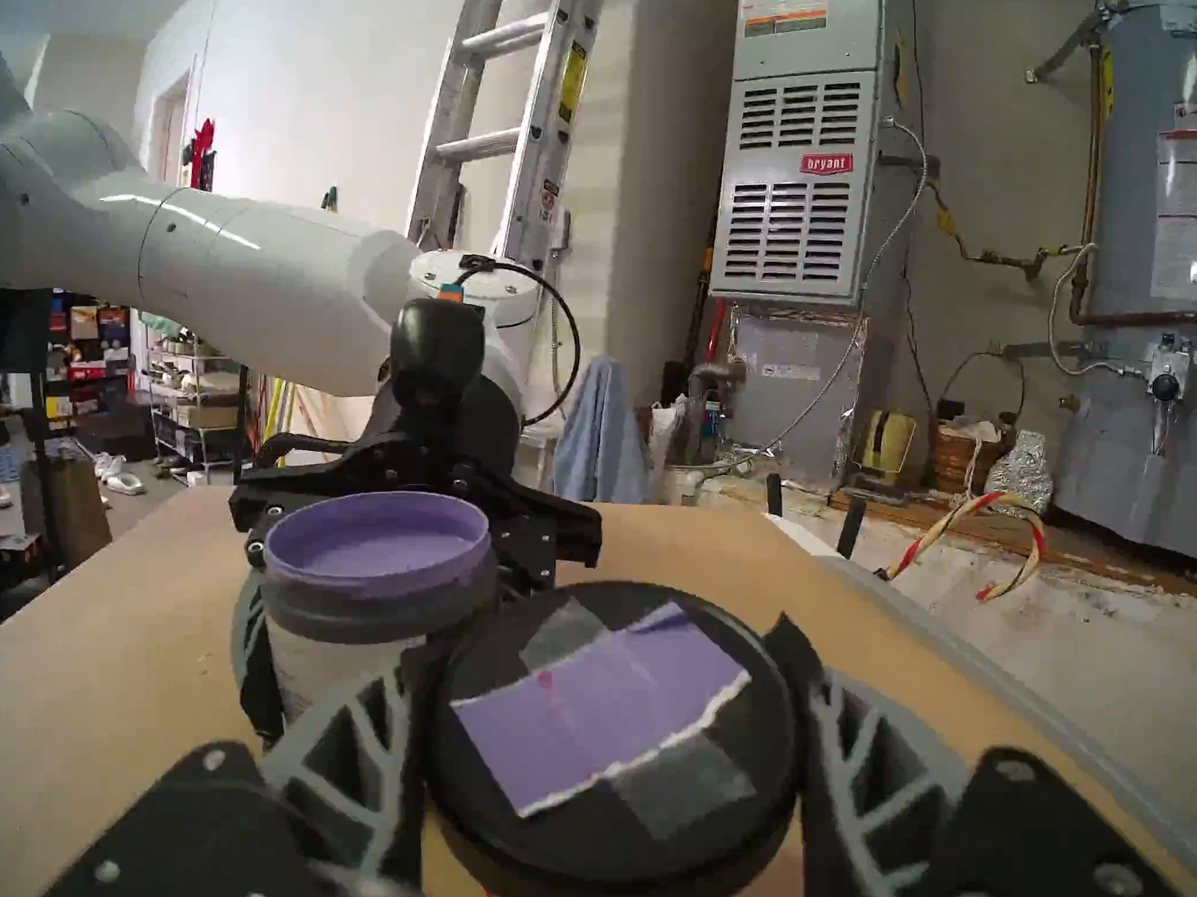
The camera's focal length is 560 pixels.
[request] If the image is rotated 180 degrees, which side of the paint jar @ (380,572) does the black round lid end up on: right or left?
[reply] left
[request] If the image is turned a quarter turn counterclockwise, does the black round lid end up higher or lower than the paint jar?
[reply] higher
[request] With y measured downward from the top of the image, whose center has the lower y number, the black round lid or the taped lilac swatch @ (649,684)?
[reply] the taped lilac swatch
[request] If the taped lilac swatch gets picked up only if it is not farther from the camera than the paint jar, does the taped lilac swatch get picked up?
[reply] yes
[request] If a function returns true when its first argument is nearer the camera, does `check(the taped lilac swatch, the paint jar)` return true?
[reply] yes
